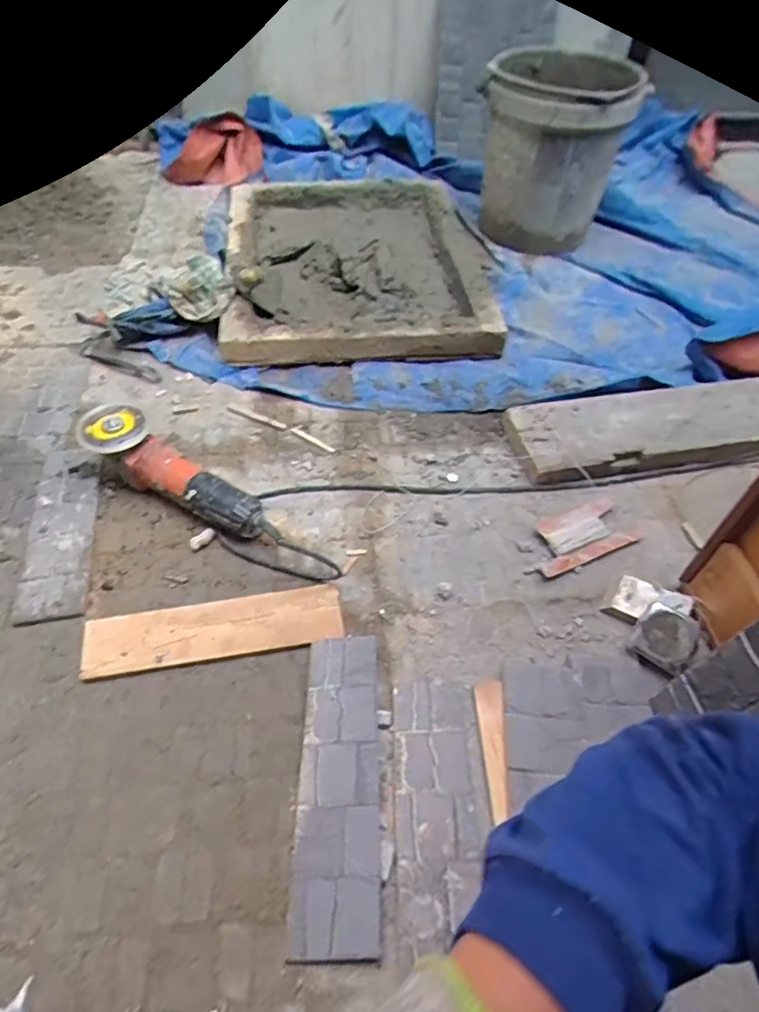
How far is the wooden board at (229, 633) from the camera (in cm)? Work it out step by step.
Opposite edges: (81, 653), (341, 609)
Physical size: about 31.4 cm
Apparent size = sqrt((341 - 81)^2 + (653 - 609)^2) = 264 px
Focal length: about 600 px
Depth = focal length * physical size / apparent size = 600 * 31.4 / 264 = 71.4 cm
